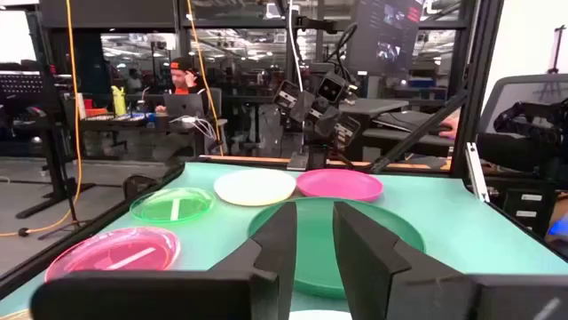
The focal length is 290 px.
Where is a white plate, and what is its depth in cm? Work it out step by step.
Location: (257, 187)
Edge pixels: (214, 187), (295, 187)
Size in the image = 295 − 214 = 81 px
Actual size ≈ 18.0 cm
Distance from the camera = focal length × actual size / size in the image = 290 × 18.0 / 81 = 64.4 cm
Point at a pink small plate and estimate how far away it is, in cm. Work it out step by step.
Location: (324, 182)
Edge pixels: (297, 180), (382, 188)
Size in the image = √((382 − 297)² + (188 − 180)²) = 85 px
Actual size ≈ 18.9 cm
Distance from the camera = focal length × actual size / size in the image = 290 × 18.9 / 85 = 64.5 cm
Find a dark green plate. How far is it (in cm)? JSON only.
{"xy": [314, 243], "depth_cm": 44.2}
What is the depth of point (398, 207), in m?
0.571
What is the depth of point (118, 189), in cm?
286.8
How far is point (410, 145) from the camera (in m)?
0.728
